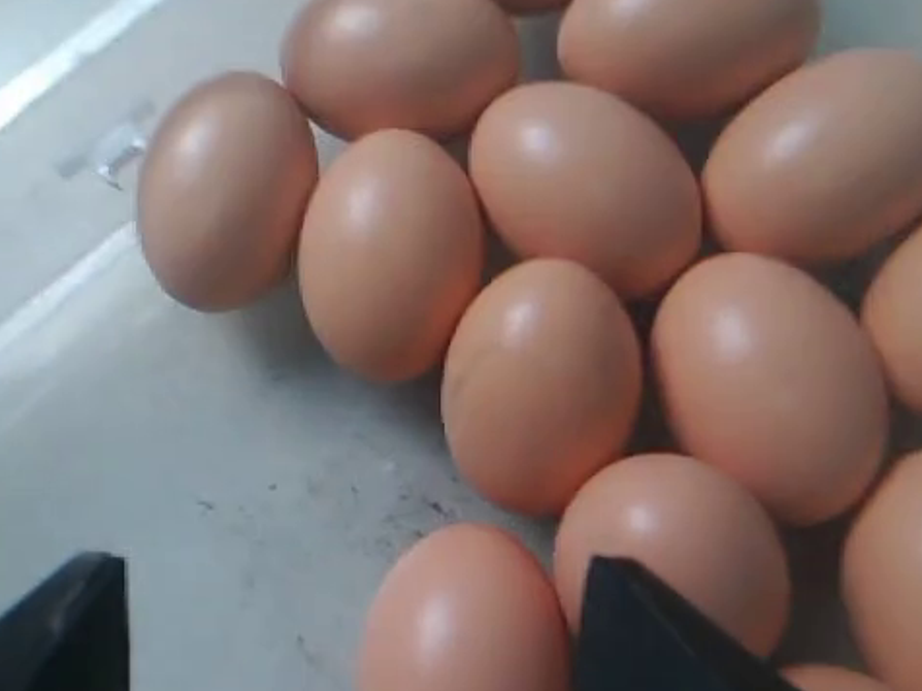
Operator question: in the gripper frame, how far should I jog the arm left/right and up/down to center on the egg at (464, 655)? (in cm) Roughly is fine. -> right 2cm and down 4cm
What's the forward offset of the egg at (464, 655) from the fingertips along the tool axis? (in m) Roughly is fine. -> 0.04m
